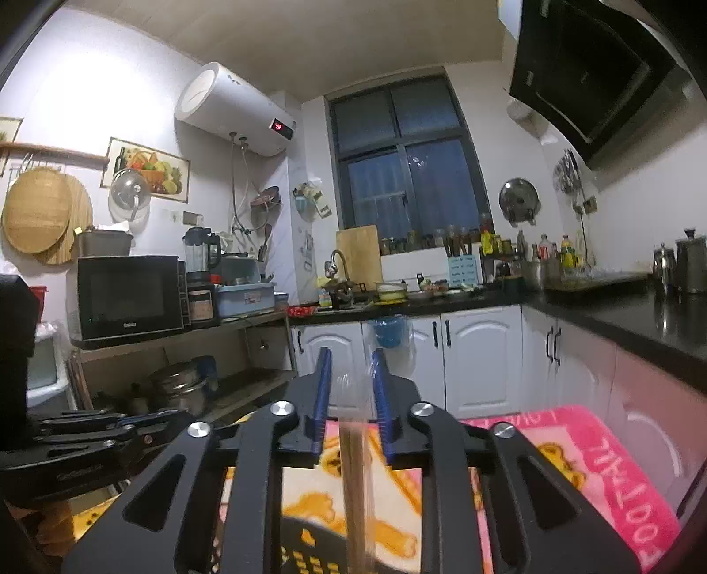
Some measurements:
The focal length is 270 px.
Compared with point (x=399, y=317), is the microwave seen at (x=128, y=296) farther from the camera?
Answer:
no
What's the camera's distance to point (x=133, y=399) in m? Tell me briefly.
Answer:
Around 0.76 metres.
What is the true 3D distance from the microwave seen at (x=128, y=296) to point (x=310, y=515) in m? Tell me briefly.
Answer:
Around 0.81 metres.
